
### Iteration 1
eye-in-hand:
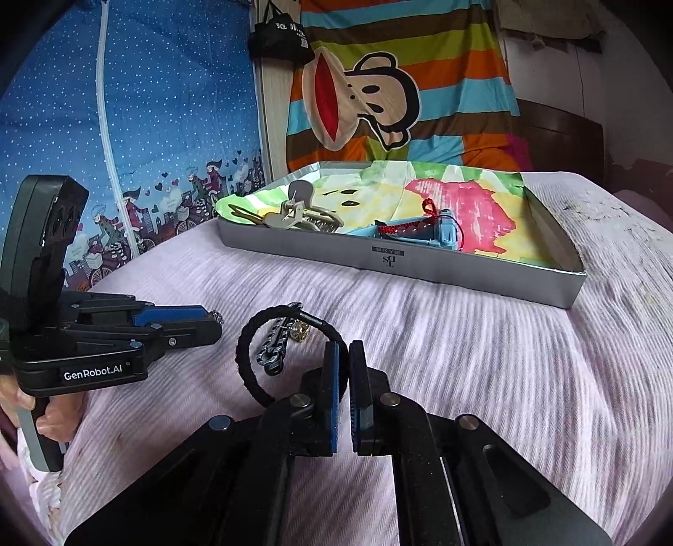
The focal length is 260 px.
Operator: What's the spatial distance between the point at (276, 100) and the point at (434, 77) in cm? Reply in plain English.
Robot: My estimate is 88.0 cm.
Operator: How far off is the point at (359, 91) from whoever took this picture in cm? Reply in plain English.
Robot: The point at (359, 91) sits about 113.2 cm away.

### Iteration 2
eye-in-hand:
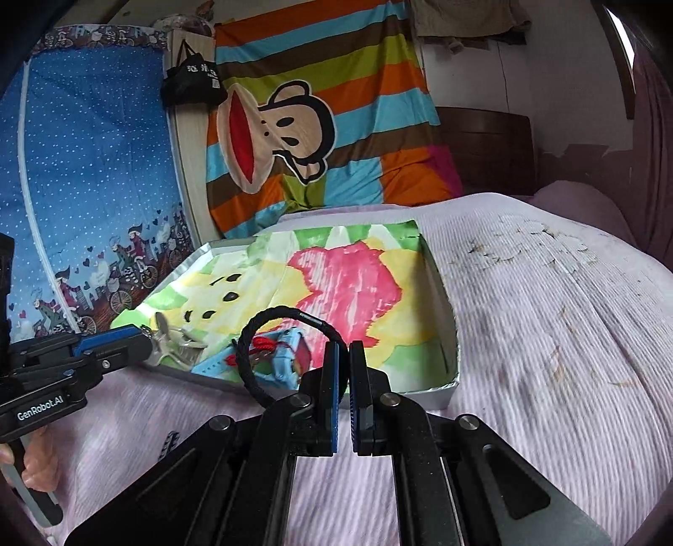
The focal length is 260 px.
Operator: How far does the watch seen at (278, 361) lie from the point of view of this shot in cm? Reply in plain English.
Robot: 17.1 cm or so.
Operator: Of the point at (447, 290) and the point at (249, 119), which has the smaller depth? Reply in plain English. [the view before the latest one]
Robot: The point at (447, 290) is nearer.
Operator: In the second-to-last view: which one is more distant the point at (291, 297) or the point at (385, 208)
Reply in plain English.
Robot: Probably the point at (385, 208).
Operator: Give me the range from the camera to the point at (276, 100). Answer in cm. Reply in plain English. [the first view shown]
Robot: 110.5 cm or so.
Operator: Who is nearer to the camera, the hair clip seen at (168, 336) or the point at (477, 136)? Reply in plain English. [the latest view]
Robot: That's the hair clip seen at (168, 336).
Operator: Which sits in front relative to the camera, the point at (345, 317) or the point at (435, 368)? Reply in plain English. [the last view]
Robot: Pretty sure it's the point at (435, 368).
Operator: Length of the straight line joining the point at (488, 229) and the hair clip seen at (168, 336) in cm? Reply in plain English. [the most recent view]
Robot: 40.3 cm or so.
